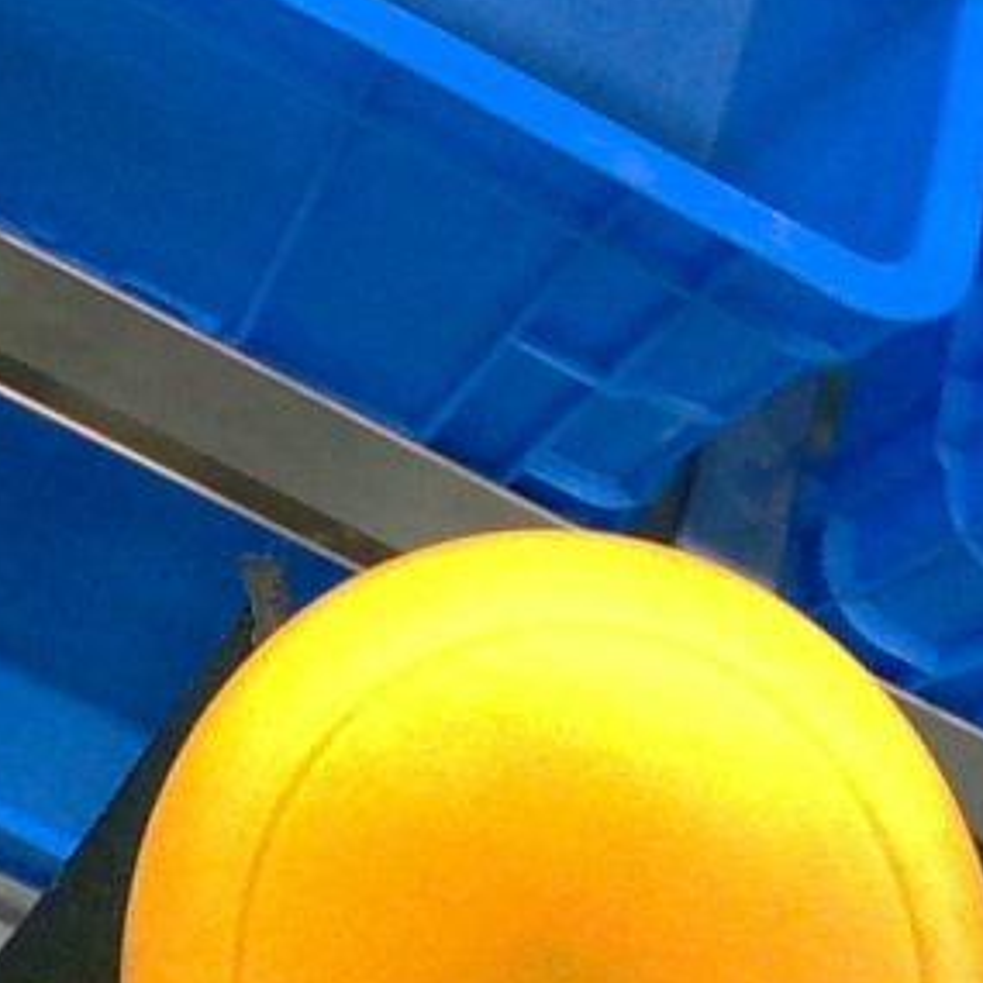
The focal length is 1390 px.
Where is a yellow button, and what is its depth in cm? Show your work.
Location: (570, 839)
Edges: (146, 831), (967, 831)
Apparent size = 967 - 146 = 821 px
Real size ≈ 4.0 cm
Depth = focal length * real size / apparent size = 1390 * 4.0 / 821 = 6.8 cm
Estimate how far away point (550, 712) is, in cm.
6.5
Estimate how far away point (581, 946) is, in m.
0.06
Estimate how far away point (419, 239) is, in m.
0.34
